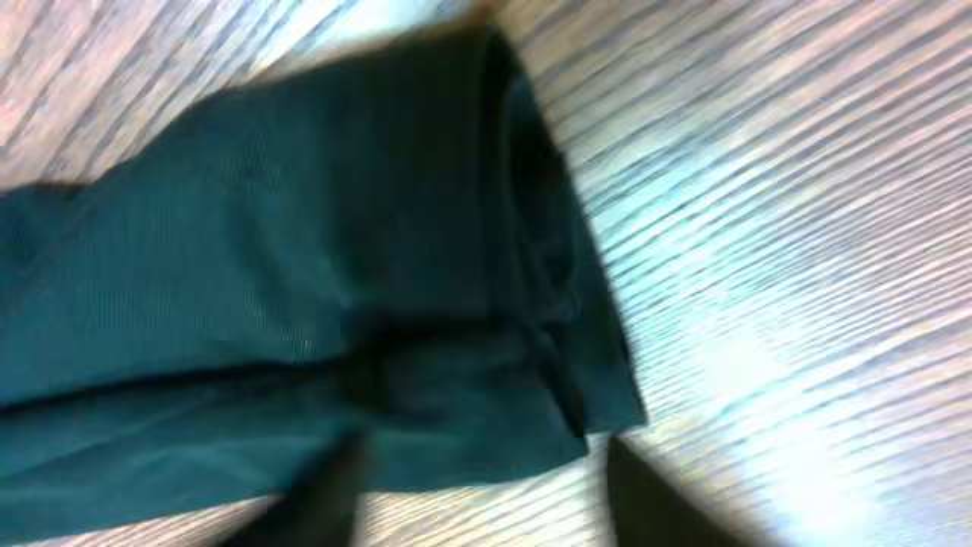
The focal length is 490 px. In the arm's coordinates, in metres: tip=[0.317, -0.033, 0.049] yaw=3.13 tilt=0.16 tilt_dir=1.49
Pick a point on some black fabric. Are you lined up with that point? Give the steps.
Black fabric: pixel (319, 274)
Going straight down, the gripper lands at: (483, 310)
Error right in the image: about -0.041 m
Error up in the image: about 0.011 m
Image right, in the arm's axes = (cos(yaw), sin(yaw)) = (cos(3.13), sin(3.13)) = (-1.000, 0.012)
Image up, in the arm's axes = (-sin(yaw), cos(yaw)) = (-0.012, -1.000)
Move = error right * image right + error up * image up = -0.041 * (-1.000, 0.012) + 0.011 * (-0.012, -1.000) = (0.041, -0.011) m
Goal = tip + move = (0.317, -0.033) + (0.041, -0.011) = (0.358, -0.044) m
Length of the move = sqrt(0.041^2 + (-0.011)^2) = 0.042 m
Lined up (within 0.02 m)? 0.042 >= 0.02, so no
